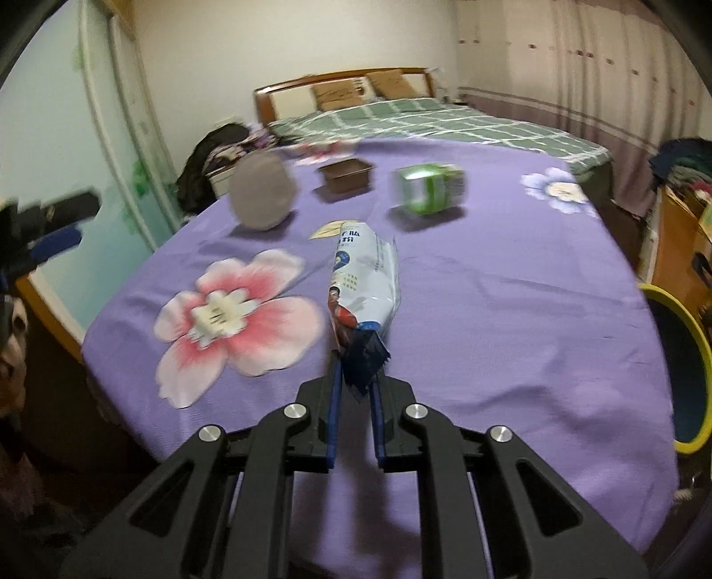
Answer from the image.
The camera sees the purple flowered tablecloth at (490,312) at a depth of 175 mm.
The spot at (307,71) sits 1869 mm from the camera.
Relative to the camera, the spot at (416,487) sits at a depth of 104 mm.
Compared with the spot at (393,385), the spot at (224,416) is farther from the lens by 52 mm.
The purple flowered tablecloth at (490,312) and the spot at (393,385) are 116 mm apart.
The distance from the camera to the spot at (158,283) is 271 mm.
